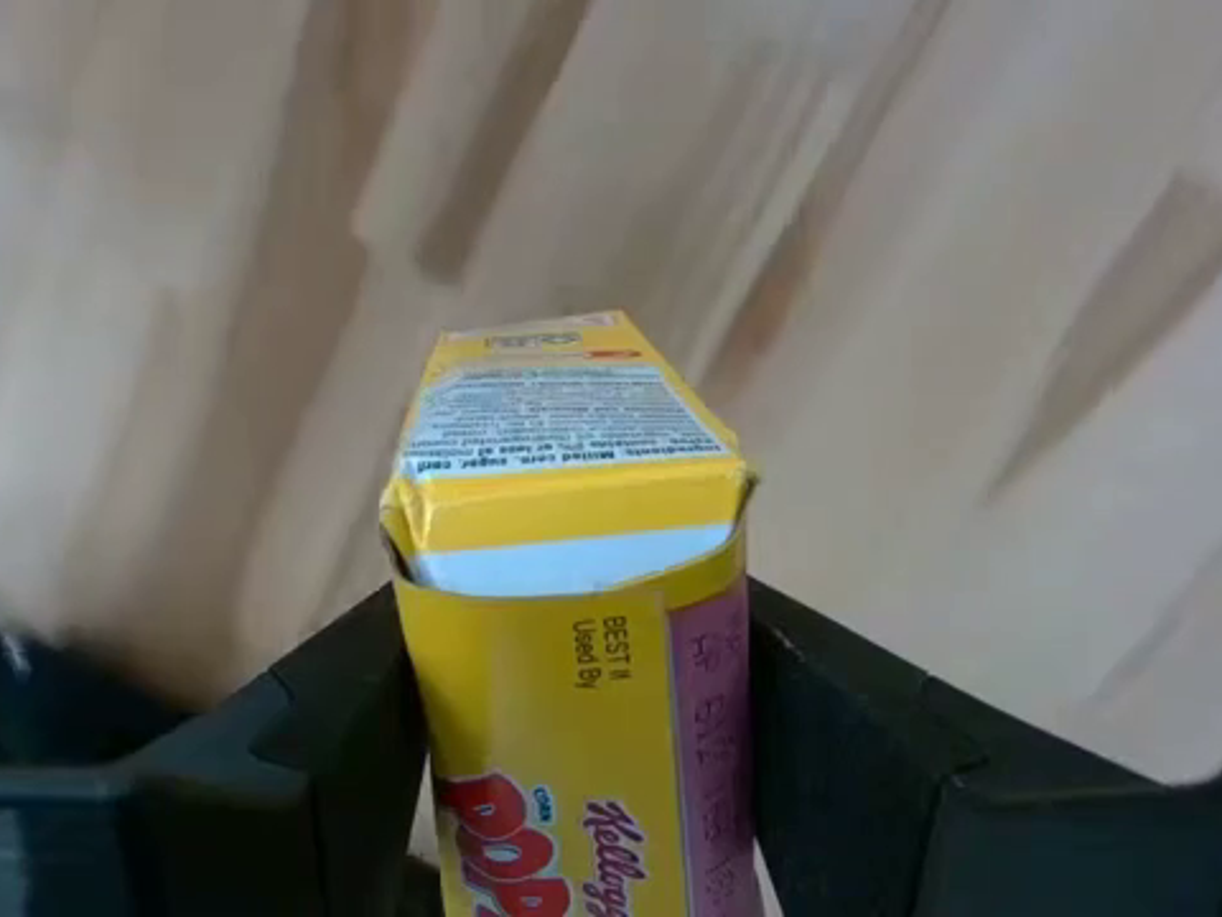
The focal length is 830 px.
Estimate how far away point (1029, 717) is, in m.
0.295
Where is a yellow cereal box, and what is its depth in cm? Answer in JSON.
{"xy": [566, 492], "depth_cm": 7.9}
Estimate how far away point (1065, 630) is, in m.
0.285
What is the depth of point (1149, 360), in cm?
26.0
